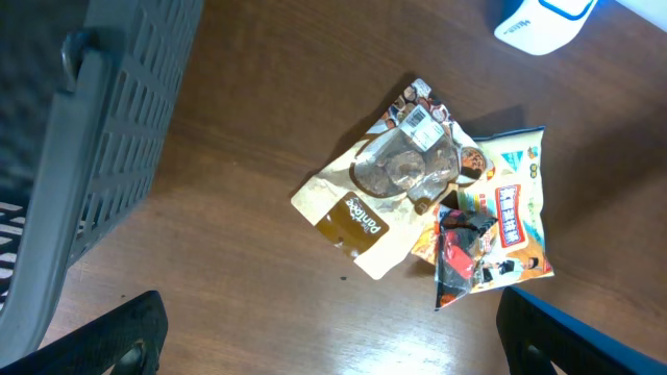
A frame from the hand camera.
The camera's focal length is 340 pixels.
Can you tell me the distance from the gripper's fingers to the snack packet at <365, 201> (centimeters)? approximately 32.4 centimeters
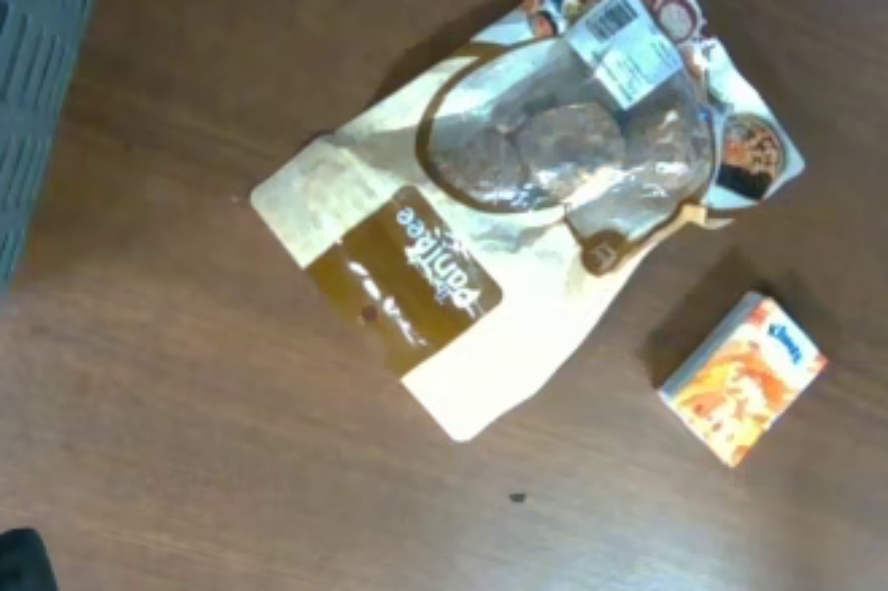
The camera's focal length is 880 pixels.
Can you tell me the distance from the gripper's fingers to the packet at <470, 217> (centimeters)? approximately 31.8 centimeters
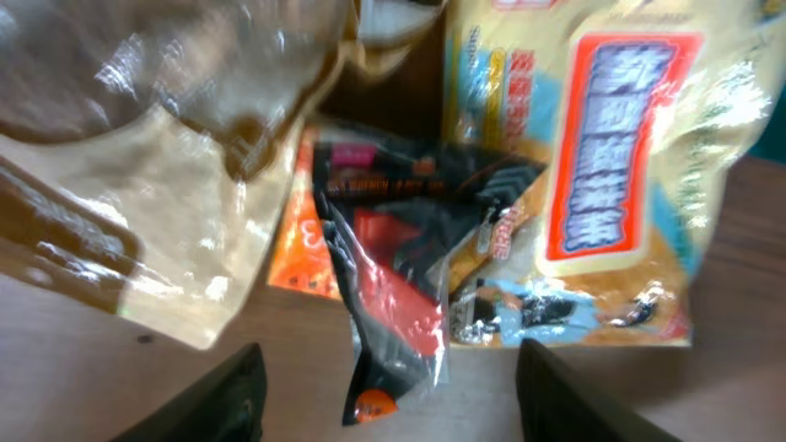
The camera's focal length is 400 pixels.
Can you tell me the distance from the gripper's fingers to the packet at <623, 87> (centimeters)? approximately 12.2 centimeters
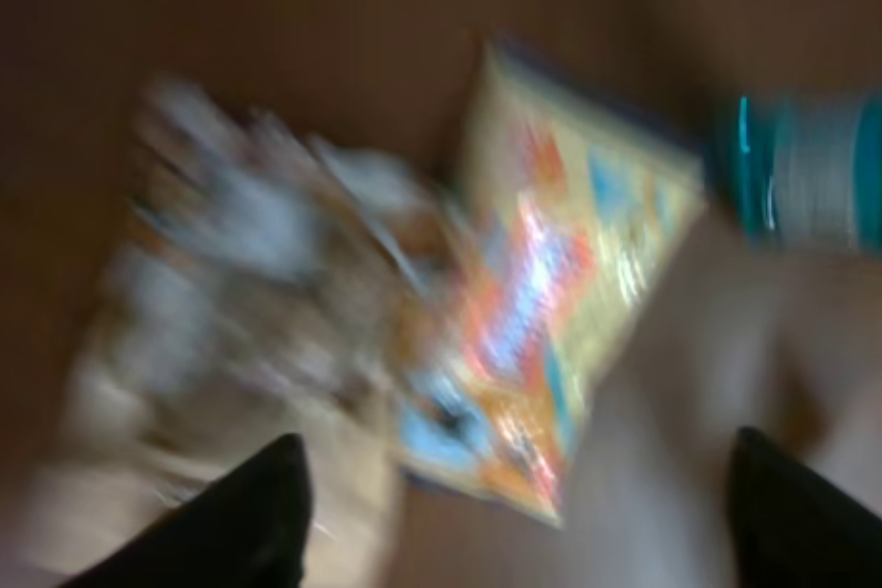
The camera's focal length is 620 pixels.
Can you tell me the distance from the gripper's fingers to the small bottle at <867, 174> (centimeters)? approximately 28.6 centimeters
